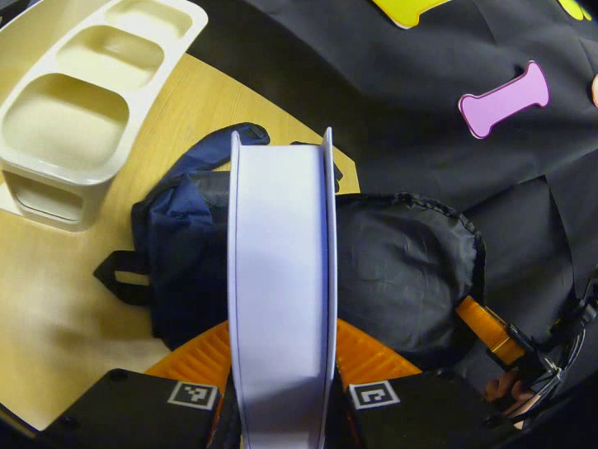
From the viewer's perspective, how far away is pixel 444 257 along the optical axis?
0.246m

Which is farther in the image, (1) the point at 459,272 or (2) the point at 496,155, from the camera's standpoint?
(2) the point at 496,155

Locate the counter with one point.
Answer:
(8, 305)

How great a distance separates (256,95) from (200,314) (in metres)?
0.497

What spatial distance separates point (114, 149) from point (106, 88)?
0.159ft

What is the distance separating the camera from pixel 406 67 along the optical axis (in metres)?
0.398

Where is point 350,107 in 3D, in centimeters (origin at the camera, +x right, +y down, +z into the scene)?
(11.9, -29.3, 52.3)

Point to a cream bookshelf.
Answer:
[66, 116]

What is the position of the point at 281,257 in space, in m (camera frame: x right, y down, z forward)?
(-0.006, 0.014, 0.098)

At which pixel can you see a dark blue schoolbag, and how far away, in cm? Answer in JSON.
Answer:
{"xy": [181, 239], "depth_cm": 26.6}

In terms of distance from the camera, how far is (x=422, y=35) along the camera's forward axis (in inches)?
12.77

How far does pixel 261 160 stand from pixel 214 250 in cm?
22.0

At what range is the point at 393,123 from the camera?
1.793 ft

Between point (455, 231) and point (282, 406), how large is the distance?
0.254 meters

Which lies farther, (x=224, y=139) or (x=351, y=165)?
(x=351, y=165)

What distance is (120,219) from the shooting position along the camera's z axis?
23.9cm

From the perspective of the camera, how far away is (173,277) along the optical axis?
0.247m

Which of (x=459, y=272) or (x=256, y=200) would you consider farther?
(x=459, y=272)

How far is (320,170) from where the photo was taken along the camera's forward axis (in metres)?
0.105

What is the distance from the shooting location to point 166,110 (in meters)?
0.320
